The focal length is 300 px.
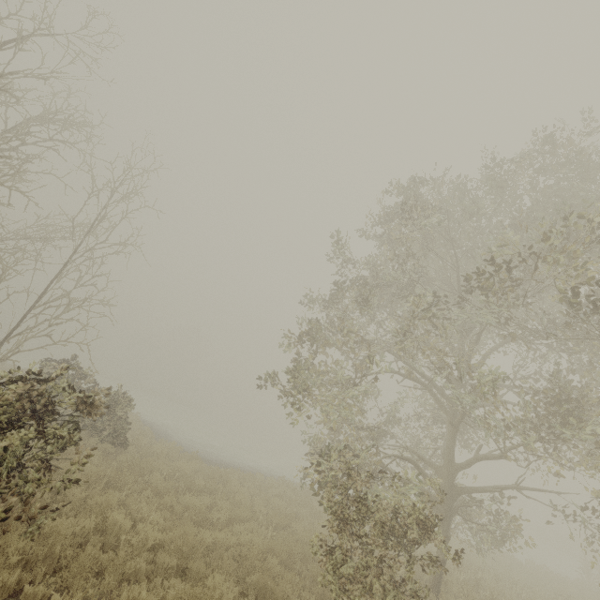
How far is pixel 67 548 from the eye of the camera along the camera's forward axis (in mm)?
5051

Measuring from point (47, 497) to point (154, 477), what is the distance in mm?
3513

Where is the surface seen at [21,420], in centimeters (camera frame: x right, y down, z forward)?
(-479, 207, 515)

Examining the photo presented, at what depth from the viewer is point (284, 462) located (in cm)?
3081

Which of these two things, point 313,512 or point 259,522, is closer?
point 259,522

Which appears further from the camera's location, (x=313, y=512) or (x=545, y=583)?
(x=545, y=583)

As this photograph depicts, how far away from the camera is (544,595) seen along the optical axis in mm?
12773

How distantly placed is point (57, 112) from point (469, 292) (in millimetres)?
14474

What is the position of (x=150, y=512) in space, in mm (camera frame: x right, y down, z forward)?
(-3808, 5408, 7641)

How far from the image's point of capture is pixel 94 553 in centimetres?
541

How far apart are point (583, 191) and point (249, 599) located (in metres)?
13.6

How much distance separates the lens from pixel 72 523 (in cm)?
582

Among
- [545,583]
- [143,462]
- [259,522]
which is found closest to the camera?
[259,522]

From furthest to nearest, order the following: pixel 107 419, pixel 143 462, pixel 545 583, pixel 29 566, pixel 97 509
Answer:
1. pixel 545 583
2. pixel 107 419
3. pixel 143 462
4. pixel 97 509
5. pixel 29 566

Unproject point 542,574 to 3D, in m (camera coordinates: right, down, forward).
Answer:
(13.51, 15.28, 16.72)

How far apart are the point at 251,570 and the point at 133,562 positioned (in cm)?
240

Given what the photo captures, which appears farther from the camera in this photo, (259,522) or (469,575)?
(469,575)

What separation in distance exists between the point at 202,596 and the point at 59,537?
271cm

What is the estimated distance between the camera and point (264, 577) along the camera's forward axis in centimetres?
575

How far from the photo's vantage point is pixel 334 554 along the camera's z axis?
577 centimetres
